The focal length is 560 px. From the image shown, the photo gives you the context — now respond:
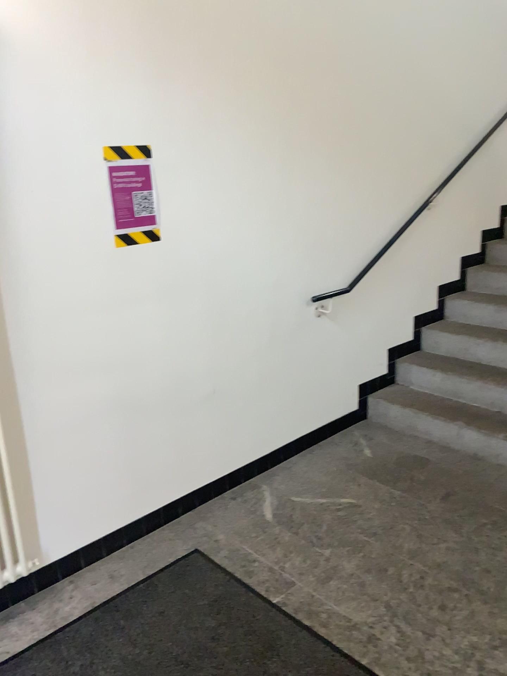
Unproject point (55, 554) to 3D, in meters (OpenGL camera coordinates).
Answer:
(-0.77, -0.88, -2.20)

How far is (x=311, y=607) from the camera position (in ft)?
6.61

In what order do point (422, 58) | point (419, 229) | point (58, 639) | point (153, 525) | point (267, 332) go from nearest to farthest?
point (58, 639) < point (153, 525) < point (267, 332) < point (422, 58) < point (419, 229)

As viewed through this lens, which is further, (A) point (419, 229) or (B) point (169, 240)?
(A) point (419, 229)

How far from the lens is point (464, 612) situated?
197 centimetres

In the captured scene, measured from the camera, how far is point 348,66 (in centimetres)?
292

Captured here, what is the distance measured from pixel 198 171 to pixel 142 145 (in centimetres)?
29

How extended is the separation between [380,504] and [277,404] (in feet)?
2.36

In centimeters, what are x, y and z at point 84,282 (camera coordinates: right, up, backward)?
(-63, 18, -211)

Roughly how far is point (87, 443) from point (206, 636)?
840mm

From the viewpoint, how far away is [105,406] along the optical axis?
2270mm

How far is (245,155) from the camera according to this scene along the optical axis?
255 cm

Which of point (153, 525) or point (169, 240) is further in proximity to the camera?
point (153, 525)

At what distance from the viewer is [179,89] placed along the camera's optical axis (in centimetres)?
225

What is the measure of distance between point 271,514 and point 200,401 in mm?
618

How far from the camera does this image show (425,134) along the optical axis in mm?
3514

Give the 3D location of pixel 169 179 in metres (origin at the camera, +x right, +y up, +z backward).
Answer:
(-0.34, 0.62, -2.29)

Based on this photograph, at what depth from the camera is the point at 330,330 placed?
10.5 feet

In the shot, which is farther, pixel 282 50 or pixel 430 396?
pixel 430 396

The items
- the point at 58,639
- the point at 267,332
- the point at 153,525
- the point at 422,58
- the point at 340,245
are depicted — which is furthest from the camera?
the point at 422,58

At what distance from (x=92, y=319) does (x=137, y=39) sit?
1.06 metres

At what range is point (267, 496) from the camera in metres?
2.74

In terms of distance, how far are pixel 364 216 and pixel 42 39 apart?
1.94 metres
